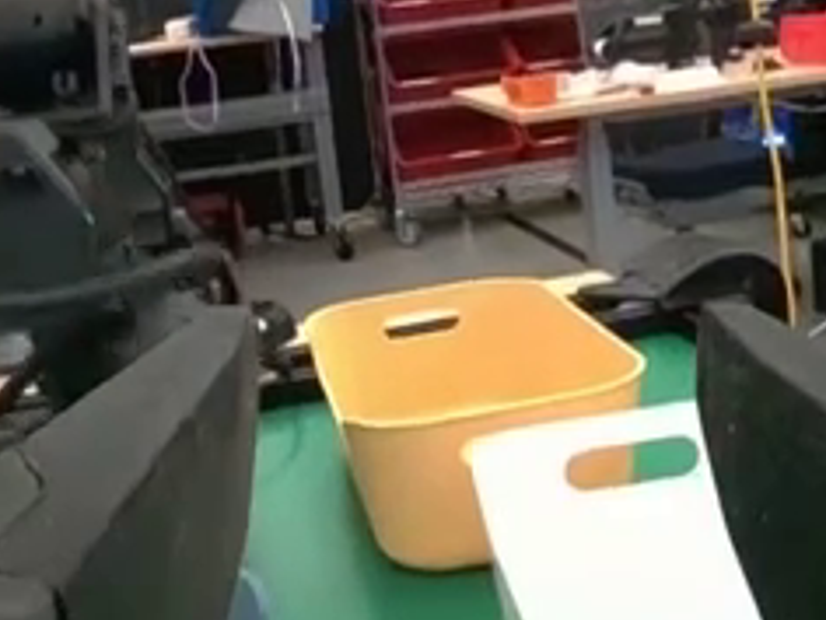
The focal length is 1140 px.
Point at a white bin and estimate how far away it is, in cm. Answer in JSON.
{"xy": [628, 611], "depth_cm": 40.9}
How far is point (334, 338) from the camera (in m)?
0.648
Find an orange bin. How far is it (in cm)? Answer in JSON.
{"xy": [456, 362], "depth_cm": 65.4}
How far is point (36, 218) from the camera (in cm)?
40.9
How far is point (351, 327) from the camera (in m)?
0.655
